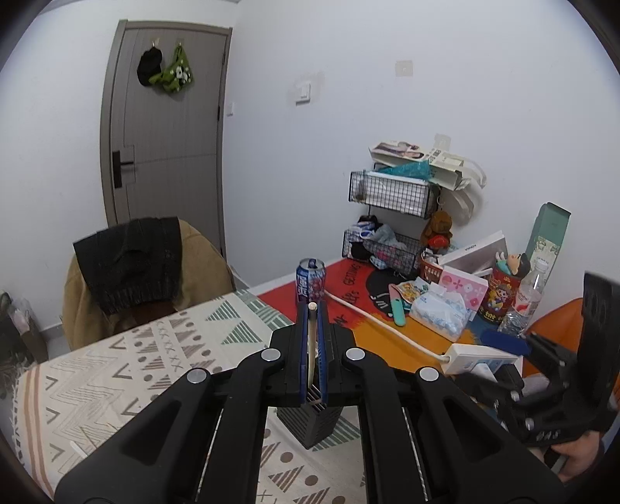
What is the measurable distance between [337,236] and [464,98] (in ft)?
2.460

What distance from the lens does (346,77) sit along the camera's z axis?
761 millimetres

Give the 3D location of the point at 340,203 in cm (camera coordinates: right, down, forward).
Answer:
(12.7, -18.4, 96.9)

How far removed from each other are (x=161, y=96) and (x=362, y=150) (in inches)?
52.27

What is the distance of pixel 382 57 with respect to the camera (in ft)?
2.070

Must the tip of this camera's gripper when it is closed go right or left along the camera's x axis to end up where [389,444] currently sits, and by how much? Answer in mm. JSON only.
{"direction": "right", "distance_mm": 18}

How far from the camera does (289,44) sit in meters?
0.883

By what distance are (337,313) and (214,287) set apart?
12.56 inches

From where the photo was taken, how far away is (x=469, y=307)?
494 millimetres

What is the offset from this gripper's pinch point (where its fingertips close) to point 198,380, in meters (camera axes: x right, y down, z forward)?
(-0.034, 0.005, -0.072)

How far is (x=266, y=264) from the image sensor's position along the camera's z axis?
148.8cm

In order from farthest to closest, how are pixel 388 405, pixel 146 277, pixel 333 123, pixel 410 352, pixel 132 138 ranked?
1. pixel 132 138
2. pixel 333 123
3. pixel 146 277
4. pixel 410 352
5. pixel 388 405

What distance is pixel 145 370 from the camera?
30.5 centimetres

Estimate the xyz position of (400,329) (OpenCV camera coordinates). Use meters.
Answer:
(0.203, 0.181, 0.484)

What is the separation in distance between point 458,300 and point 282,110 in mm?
1108

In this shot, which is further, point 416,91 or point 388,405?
point 416,91

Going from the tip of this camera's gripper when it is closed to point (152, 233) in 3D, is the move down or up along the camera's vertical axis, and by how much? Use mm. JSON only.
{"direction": "up", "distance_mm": 74}

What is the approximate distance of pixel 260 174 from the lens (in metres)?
1.300

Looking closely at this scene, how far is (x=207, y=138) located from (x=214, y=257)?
1.263 meters

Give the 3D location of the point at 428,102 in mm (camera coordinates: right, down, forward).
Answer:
(382, -468, 591)

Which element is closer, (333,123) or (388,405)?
(388,405)

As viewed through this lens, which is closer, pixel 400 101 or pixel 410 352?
pixel 410 352

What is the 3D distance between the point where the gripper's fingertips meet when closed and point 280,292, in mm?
477

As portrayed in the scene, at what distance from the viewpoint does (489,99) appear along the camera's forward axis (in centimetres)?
44.7

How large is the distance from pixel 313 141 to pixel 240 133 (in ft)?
2.118

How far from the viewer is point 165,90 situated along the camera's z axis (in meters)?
1.074

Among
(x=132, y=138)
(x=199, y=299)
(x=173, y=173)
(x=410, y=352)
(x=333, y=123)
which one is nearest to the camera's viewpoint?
(x=410, y=352)
